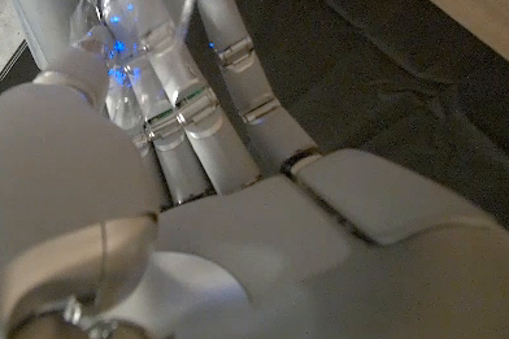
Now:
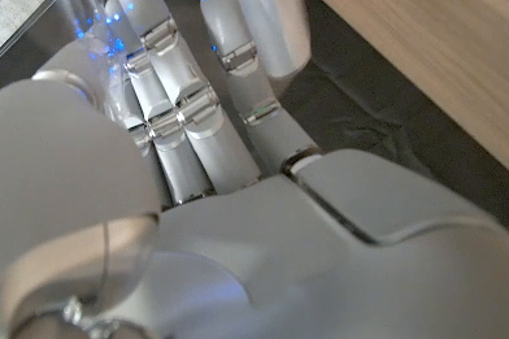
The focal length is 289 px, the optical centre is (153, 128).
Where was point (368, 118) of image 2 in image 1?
[408, 78]
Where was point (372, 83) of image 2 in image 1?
[415, 36]
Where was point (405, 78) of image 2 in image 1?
[459, 27]
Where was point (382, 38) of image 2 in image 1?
out of view
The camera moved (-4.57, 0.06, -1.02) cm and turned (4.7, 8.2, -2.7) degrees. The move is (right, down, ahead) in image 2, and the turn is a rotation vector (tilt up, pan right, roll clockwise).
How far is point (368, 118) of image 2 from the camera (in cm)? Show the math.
In image 1: (408, 78)
Lens distortion: small
With the camera's turn undone = (408, 78) rotated by (-4.7, -8.2, 2.7) degrees = (342, 116)
Parallax in x = 342 - 368 = -26 px
Pixels from centre = 342 - 153 = 189 px
Depth = (focal length * move right - pixels from centre * move ahead) / parallax = (289 * (-4.57) - 189 * (-1.02)) / (-26) = (-1320.73 - (-192.78)) / (-26) = -1127.95 / (-26) = 43.4 cm
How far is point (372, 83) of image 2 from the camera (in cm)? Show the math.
In image 1: (415, 36)
Lens distortion: small, but non-square pixels can throw off triangulation
Depth: about 44.7 cm
